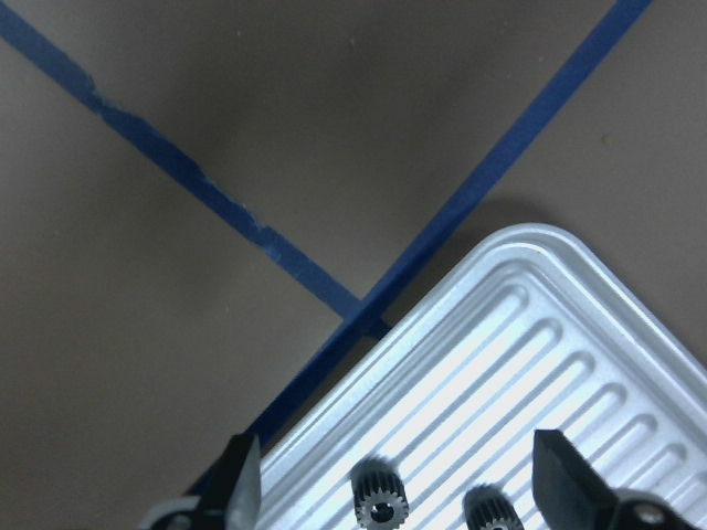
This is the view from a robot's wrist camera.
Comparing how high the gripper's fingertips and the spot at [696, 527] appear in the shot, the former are higher.
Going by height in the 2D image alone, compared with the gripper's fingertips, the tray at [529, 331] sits higher.
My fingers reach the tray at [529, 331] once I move 0.057 m to the right, 0.028 m up and 0.046 m forward.
